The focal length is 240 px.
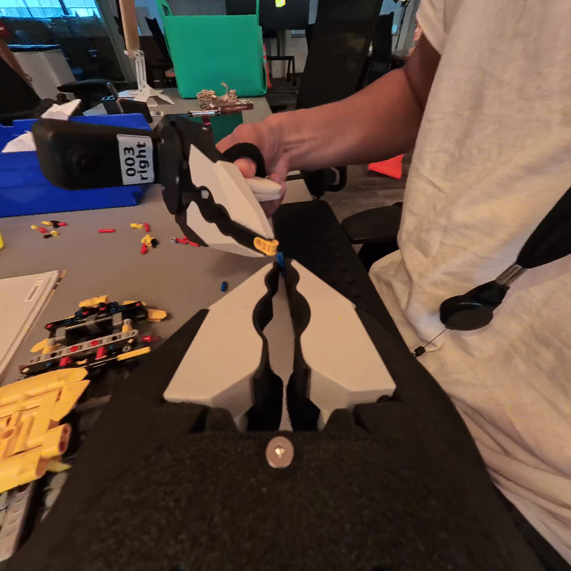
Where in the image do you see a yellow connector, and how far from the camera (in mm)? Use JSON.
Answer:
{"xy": [265, 245], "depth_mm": 150}

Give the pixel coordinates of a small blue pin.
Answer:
(280, 259)

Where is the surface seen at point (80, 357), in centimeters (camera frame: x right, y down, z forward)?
(-18.4, 6.4, 21.5)

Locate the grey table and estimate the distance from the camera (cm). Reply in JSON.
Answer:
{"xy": [129, 271], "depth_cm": 32.1}

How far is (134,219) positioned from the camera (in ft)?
1.342

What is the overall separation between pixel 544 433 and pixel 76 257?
0.509 m

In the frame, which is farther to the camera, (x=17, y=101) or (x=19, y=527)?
(x=17, y=101)

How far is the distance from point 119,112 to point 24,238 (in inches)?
32.67

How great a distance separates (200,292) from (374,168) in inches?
91.09

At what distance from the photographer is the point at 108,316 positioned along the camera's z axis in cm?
23.6

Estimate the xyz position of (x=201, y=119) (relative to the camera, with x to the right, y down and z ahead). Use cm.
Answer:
(-30.3, -60.1, 86.5)

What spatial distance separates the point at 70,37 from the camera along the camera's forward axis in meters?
4.181

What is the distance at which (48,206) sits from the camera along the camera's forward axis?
16.37 inches

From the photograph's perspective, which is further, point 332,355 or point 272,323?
point 272,323

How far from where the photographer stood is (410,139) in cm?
32.1

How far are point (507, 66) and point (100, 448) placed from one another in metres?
0.293

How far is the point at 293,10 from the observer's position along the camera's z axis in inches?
181.95

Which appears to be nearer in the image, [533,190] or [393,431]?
[393,431]

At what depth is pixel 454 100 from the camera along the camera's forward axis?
0.661 ft

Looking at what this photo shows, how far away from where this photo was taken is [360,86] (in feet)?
9.354
